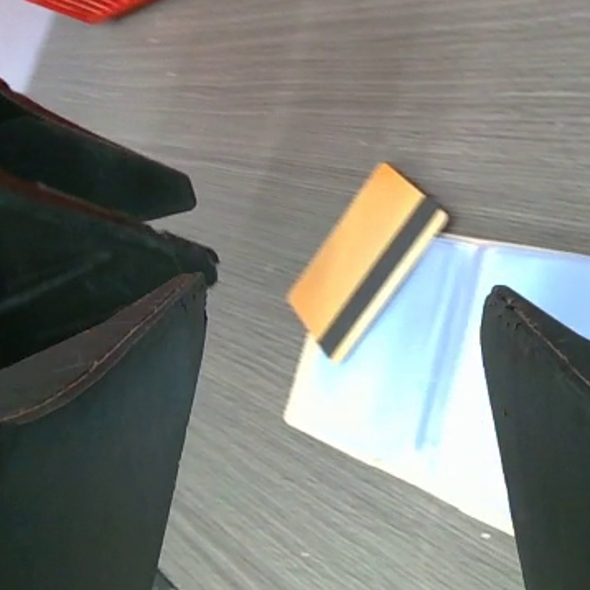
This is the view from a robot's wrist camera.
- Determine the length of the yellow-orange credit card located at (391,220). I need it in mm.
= 86
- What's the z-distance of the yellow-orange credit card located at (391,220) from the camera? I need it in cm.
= 29.9
